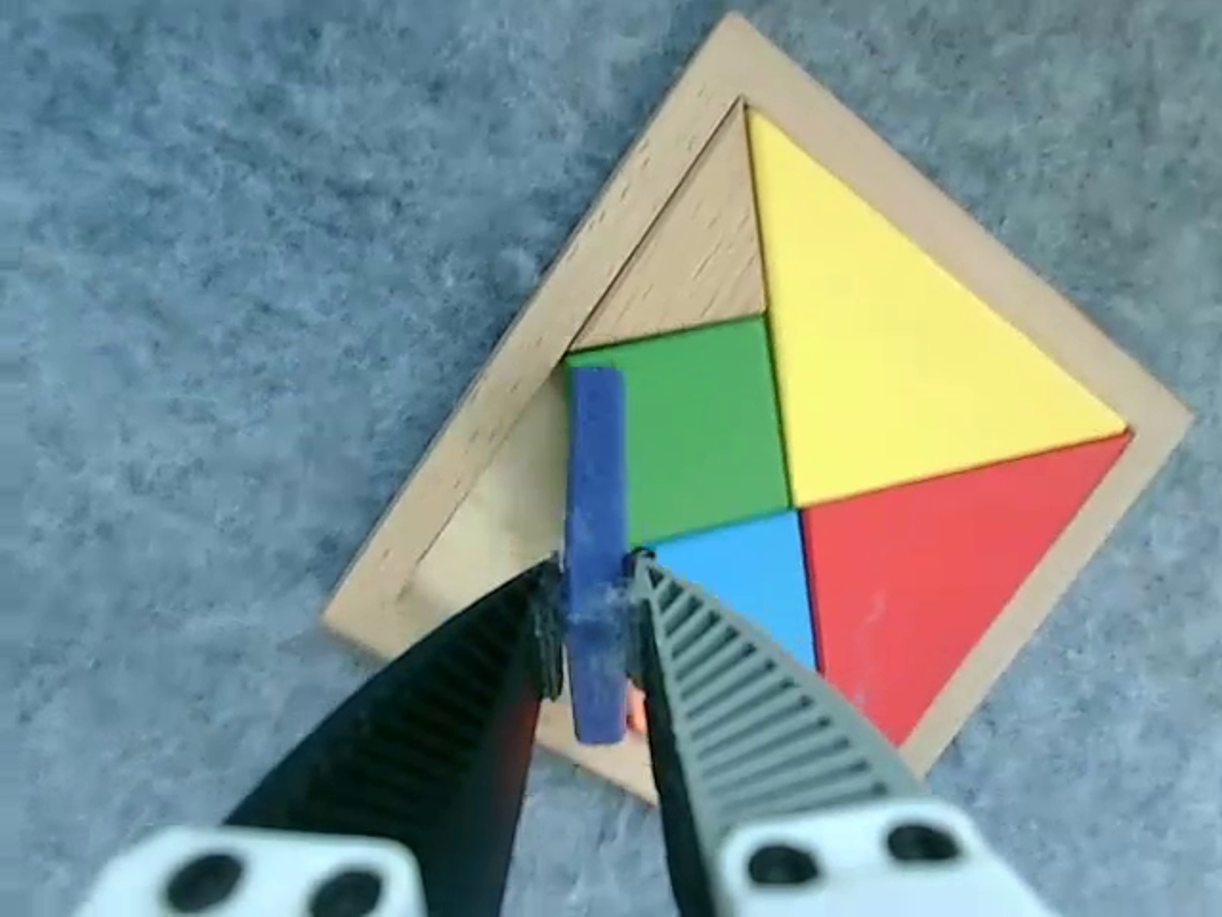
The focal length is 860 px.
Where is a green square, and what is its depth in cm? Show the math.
Location: (697, 423)
Edge pixels: (661, 335), (702, 530)
Size in pixels = sqrt((702 - 661)**2 + (530 - 335)**2) = 199 px
Physical size ~ 3.5 cm
Depth = focal length * physical size / size in pixels = 860 * 3.5 / 199 = 15.1 cm
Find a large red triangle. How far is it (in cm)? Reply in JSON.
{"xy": [955, 575], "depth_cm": 16.6}
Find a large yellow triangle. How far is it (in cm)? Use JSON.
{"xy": [879, 325], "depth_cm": 15.2}
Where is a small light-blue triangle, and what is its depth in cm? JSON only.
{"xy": [755, 575], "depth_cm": 15.8}
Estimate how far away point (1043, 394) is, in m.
0.16
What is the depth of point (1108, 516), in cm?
17.1
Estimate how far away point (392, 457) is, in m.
0.15
